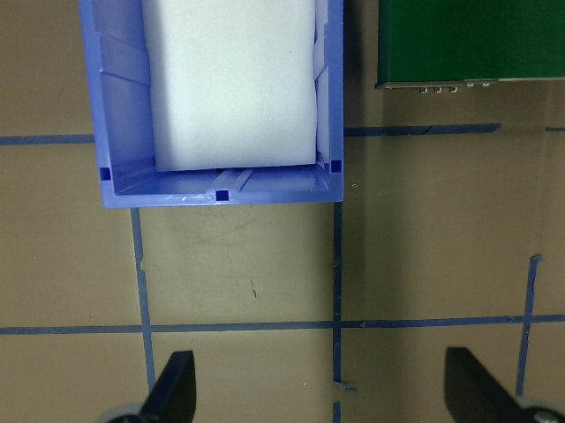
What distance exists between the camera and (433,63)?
1.253ft

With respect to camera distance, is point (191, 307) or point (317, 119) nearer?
point (317, 119)

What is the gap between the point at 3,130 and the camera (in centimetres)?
46.6

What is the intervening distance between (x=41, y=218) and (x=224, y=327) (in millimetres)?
258

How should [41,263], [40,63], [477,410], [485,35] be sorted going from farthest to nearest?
1. [41,263]
2. [40,63]
3. [485,35]
4. [477,410]

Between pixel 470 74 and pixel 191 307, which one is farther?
pixel 191 307

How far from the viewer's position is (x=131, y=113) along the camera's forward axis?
0.379 metres

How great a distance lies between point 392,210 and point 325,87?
19.5 centimetres

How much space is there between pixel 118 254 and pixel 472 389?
0.457 meters

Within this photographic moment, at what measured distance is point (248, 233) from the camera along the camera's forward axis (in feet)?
1.605

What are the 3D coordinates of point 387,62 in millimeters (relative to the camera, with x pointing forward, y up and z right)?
(383, 141, 95)

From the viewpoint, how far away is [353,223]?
0.485 m

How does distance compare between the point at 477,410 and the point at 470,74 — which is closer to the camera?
the point at 477,410

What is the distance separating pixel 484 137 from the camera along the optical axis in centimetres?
46.2

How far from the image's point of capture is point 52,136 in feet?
1.531

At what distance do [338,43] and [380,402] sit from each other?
1.476 ft

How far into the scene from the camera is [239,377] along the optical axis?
20.95 inches

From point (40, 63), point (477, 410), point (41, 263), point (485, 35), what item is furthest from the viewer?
point (41, 263)

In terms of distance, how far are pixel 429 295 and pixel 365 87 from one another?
26.2 centimetres

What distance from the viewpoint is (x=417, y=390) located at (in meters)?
0.533

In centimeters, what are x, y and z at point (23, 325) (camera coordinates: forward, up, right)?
(51.9, -14.5, -33.5)

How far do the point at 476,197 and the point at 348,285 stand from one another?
0.183 metres

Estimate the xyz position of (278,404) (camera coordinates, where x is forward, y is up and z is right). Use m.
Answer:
(0.540, -0.256, -0.010)
